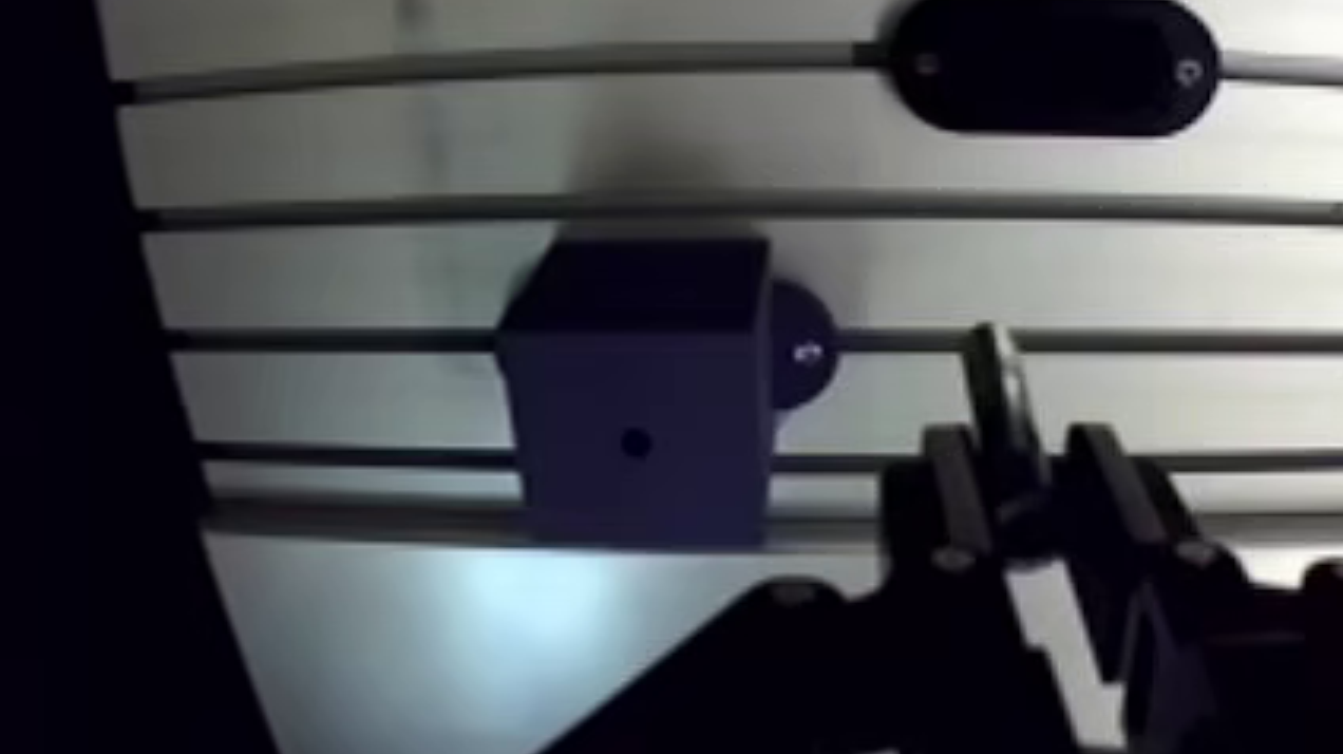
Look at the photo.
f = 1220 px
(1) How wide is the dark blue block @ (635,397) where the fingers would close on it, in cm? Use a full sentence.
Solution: Side to side, the width of the dark blue block @ (635,397) is about 7.6 centimetres.
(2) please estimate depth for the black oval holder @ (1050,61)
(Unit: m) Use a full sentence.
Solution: From the viewpoint of this photo, the black oval holder @ (1050,61) is 0.360 metres away.
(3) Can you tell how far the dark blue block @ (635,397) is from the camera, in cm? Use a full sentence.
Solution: Looking through the camera, the dark blue block @ (635,397) is about 35.2 centimetres away.
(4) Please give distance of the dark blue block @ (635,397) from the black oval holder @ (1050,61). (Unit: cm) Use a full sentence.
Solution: The distance separating the dark blue block @ (635,397) and the black oval holder @ (1050,61) is roughly 16.1 centimetres.
